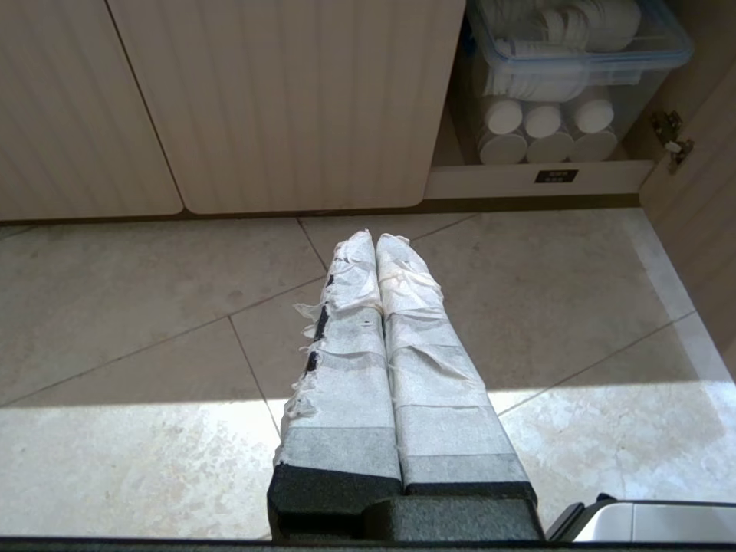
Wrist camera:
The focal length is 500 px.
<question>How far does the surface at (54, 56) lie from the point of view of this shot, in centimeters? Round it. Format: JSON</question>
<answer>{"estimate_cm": 60}</answer>
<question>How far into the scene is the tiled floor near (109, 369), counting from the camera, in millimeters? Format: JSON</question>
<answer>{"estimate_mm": 759}</answer>
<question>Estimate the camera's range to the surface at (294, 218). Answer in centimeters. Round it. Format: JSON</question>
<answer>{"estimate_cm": 95}</answer>
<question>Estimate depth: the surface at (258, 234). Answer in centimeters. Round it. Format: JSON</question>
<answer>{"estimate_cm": 92}</answer>
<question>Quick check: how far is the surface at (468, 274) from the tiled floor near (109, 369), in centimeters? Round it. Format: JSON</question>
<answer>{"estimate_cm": 62}</answer>
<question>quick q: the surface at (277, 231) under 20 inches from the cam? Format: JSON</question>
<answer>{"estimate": false}</answer>
